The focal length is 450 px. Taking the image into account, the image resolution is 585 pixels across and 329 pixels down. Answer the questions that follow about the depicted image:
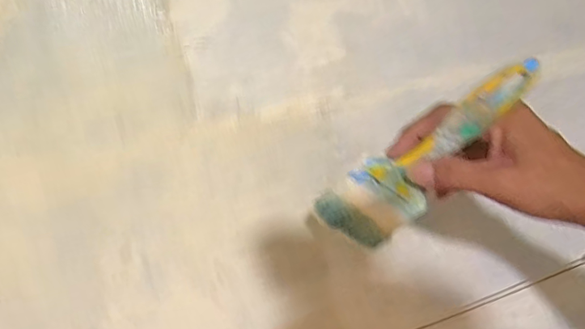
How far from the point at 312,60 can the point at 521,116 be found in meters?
0.25

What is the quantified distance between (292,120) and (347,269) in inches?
7.48

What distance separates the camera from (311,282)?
53.3 cm

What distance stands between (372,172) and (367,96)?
0.19m

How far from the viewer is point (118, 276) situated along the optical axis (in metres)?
0.49

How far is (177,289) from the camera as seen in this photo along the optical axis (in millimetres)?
498

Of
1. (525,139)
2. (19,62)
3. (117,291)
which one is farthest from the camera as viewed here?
(117,291)

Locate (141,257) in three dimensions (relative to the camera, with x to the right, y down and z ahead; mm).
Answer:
(-163, 101, 490)

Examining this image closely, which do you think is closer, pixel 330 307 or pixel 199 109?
pixel 199 109

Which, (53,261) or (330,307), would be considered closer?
(53,261)

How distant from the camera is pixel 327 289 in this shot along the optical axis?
0.54 metres

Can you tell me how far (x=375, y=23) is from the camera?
1.634ft

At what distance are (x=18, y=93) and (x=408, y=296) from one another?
18.98 inches

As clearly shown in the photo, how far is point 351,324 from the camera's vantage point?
1.792ft

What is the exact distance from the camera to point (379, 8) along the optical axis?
1.629 ft

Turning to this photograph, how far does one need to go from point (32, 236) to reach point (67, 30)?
0.21 meters

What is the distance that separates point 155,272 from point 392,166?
0.30 meters

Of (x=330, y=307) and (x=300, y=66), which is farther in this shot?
(x=330, y=307)

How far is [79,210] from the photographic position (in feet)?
1.55

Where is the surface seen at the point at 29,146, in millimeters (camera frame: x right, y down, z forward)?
(-263, -18, 452)

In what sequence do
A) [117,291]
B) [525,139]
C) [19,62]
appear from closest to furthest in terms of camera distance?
[525,139] < [19,62] < [117,291]

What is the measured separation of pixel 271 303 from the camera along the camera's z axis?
0.53 m

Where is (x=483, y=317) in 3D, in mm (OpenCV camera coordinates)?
(251, 201, 592)
